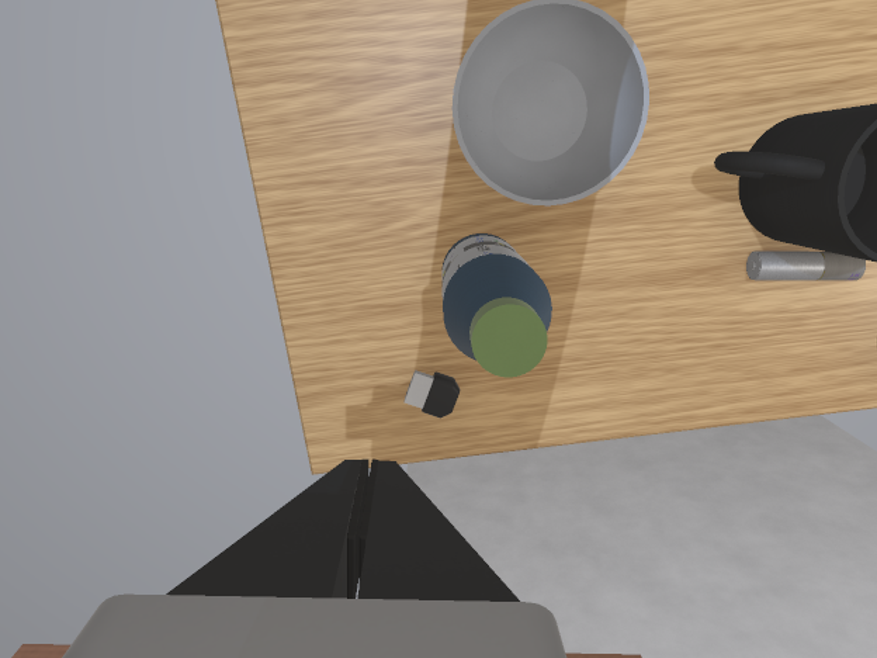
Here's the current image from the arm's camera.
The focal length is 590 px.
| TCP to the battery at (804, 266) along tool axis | 9.1 inches. |
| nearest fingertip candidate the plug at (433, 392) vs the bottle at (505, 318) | The bottle. |
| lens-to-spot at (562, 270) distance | 15.2 inches. |
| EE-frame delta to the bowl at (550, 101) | Right 3.5 inches, then up 4.2 inches, then forward 9.9 inches. |
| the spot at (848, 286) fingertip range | 15.0 inches. |
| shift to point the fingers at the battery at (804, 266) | Right 9.8 inches, then up 0.4 inches. |
